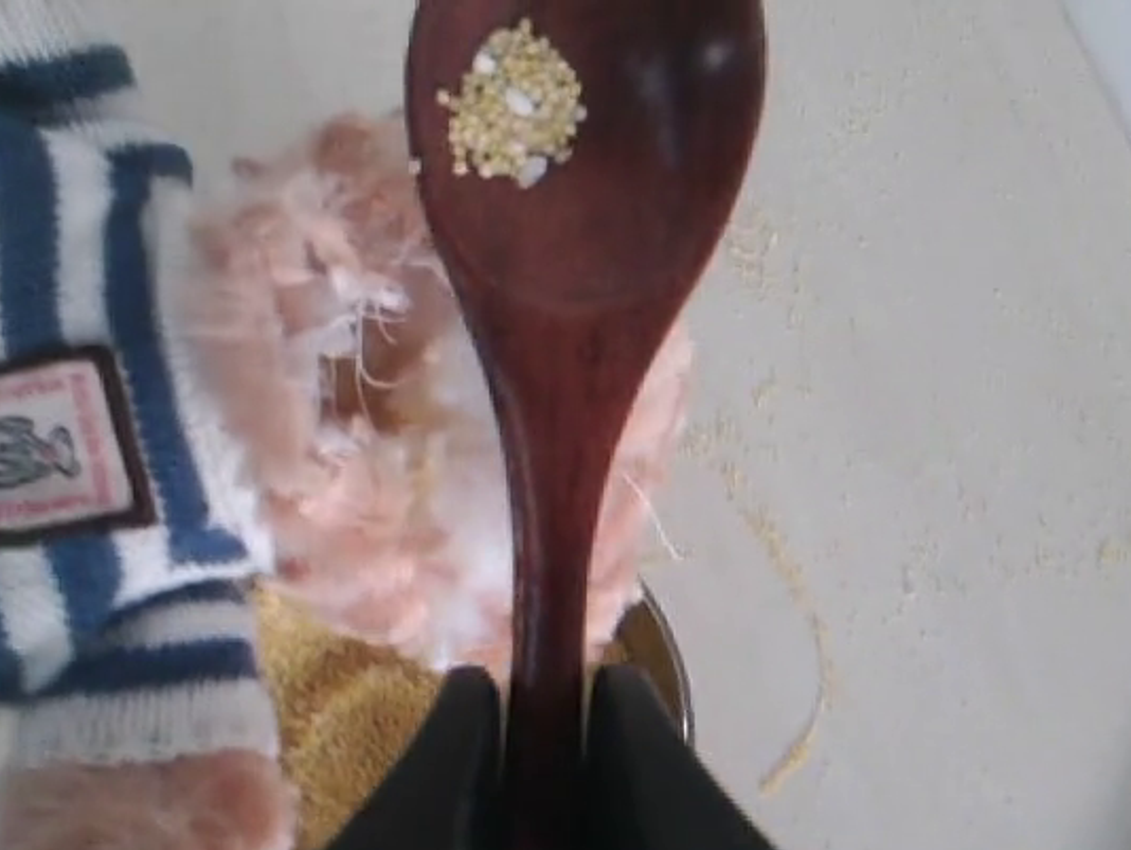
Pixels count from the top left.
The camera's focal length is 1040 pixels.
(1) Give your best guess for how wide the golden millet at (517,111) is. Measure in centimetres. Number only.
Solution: 1.5
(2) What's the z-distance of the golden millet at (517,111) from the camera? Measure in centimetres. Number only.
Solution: 10.4
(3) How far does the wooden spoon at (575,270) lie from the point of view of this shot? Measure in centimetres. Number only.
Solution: 10.5
